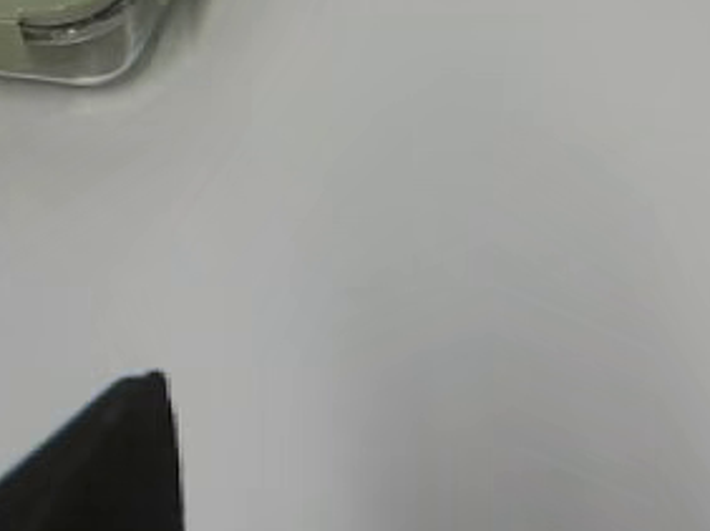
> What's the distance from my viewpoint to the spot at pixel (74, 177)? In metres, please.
About 0.421 m.
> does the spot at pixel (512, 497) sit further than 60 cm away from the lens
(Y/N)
N.
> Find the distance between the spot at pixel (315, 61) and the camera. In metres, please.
Maybe 0.439 m.
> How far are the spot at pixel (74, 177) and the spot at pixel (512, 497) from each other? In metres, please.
About 0.182 m, straight-line.
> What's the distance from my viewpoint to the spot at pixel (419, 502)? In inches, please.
13.6 in.
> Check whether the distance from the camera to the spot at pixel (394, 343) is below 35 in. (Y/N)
Y.
